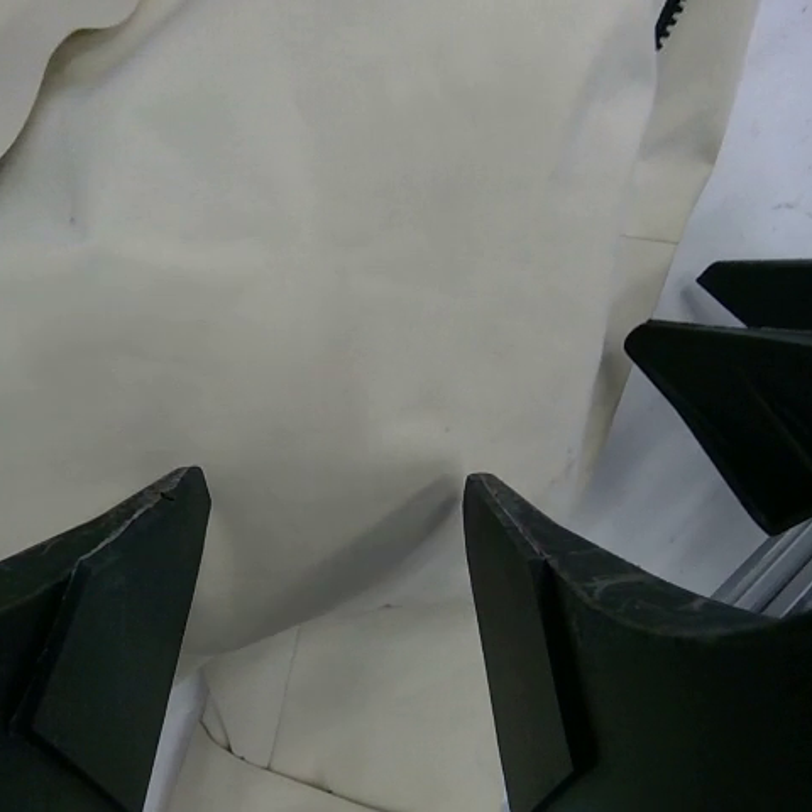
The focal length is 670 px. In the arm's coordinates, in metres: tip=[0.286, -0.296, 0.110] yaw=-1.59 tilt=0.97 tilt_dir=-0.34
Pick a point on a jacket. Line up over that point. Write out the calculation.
Jacket: at (335, 305)
Where the gripper would land: (295, 477)
Gap right in the image: about 0.010 m
Gap up in the image: about 0.044 m
Image right, in the arm's axes = (cos(yaw), sin(yaw)) = (cos(-1.59), sin(-1.59)) = (-0.019, -1.000)
Image up, in the arm's axes = (-sin(yaw), cos(yaw)) = (1.000, -0.019)
Move = gap right * image right + gap up * image up = 0.010 * (-0.019, -1.000) + 0.044 * (1.000, -0.019) = (0.044, -0.011) m
New position = tip + move = (0.286, -0.296) + (0.044, -0.011) = (0.330, -0.307) m
Length of the move = sqrt(0.044^2 + (-0.011)^2) = 0.045 m
Already lined up (within 0.02 m)? 0.045 >= 0.02, so no
